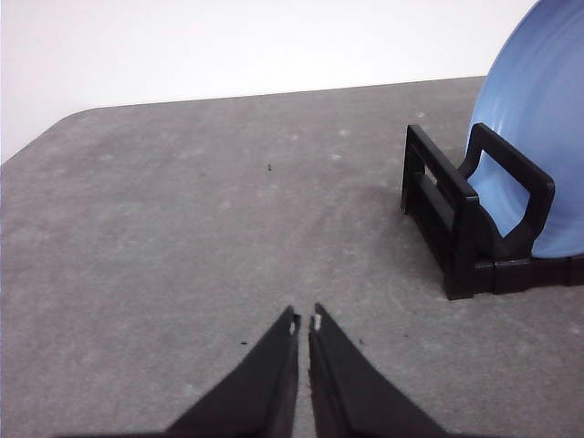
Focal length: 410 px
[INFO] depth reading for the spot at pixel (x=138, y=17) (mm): 643
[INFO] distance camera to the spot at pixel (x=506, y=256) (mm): 273
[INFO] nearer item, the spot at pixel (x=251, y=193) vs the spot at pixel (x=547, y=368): spot at pixel (x=547, y=368)
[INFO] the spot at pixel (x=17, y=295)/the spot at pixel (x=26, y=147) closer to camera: spot at pixel (x=17, y=295)
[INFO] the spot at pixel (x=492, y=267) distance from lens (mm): 275
